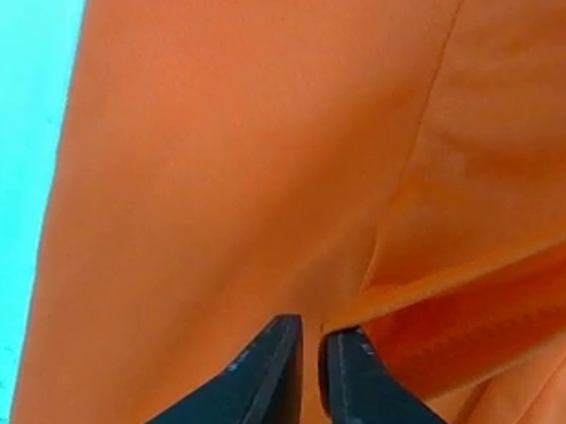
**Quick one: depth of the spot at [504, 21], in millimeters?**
Depth: 175 mm.

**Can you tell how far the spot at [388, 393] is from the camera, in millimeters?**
I'd estimate 96 mm.

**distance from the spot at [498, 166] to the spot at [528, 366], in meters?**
It's about 0.065 m.

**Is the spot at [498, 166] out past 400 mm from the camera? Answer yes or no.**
no

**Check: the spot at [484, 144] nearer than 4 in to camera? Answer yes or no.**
no

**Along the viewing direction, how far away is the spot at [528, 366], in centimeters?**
Estimated at 20.7 cm.

